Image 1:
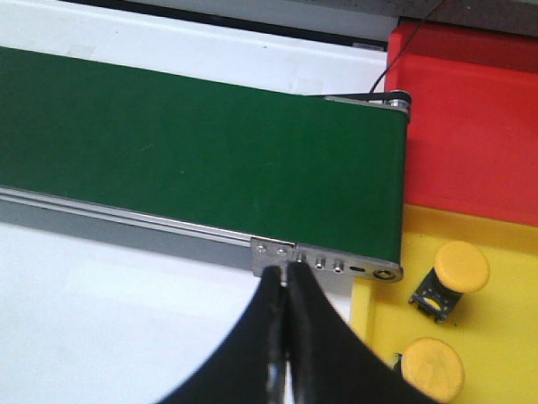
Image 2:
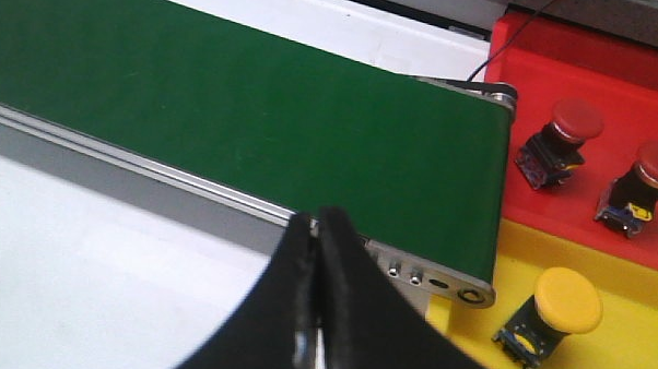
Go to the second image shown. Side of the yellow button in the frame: right.
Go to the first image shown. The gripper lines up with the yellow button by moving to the right.
